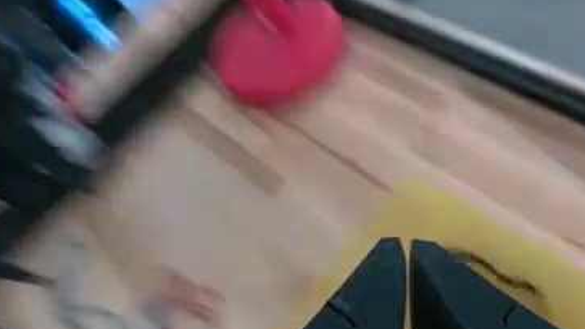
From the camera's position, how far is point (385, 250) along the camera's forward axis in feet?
0.32

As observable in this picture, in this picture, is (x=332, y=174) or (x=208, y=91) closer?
(x=332, y=174)

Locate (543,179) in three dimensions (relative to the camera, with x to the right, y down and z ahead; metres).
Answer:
(0.199, 0.012, 0.393)

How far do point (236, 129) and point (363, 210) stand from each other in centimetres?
18.0

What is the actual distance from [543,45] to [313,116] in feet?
4.13

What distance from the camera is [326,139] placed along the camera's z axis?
50.5 cm

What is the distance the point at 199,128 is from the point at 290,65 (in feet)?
0.41

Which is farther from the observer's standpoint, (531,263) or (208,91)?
(208,91)

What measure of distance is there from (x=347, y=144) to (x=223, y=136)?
142 mm

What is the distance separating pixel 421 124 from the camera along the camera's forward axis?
468 mm

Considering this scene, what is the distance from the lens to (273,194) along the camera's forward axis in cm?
49.6

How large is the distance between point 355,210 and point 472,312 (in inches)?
15.08

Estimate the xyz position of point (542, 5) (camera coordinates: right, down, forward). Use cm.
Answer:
(79.0, -50.5, 158.1)

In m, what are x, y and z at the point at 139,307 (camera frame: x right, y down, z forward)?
(-0.136, 0.129, 0.492)

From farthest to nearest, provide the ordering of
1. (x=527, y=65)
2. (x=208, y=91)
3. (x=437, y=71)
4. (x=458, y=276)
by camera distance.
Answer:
(x=208, y=91) → (x=437, y=71) → (x=527, y=65) → (x=458, y=276)

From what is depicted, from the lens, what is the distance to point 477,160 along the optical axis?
1.397 ft

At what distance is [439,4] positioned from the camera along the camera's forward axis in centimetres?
176.7

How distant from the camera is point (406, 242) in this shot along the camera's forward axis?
16.34 inches

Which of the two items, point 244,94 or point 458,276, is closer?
point 458,276

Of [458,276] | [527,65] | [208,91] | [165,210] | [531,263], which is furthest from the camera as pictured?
[208,91]

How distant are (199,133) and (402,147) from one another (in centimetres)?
22.9

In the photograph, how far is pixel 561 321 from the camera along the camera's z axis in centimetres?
33.5

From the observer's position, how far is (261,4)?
0.54m
